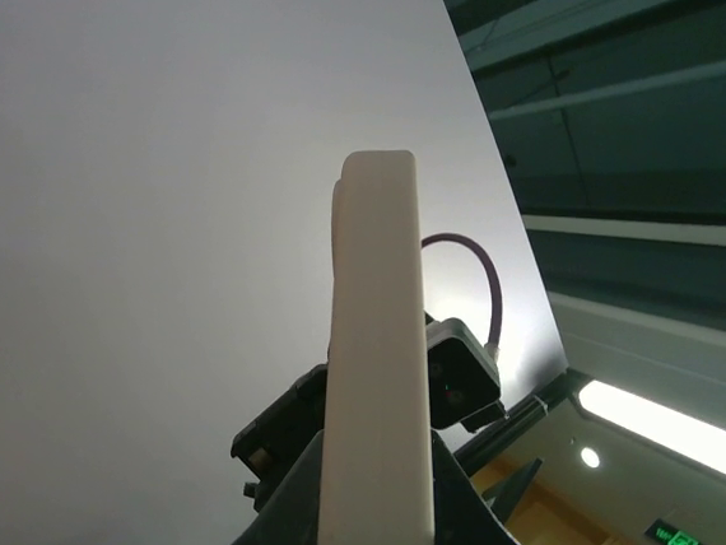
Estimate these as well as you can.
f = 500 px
**Let me know the depth of the case at (375, 355). Report lengths in mm. Roughly is fine. Return JSON.**
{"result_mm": 72}

**how far past the point at (259, 443) is the point at (558, 4), depth-wise
Report lengths in mm. Roughly is fine. Return JSON.**
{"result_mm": 2475}

**Give me the depth of the point at (626, 321). Report lengths in mm. Roughly is fine. Return JSON.**
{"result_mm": 2680}

**Give me the range from the camera to the point at (443, 167). Report lengths in mm. Roughly is fine. Return JSON.**
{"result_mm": 812}

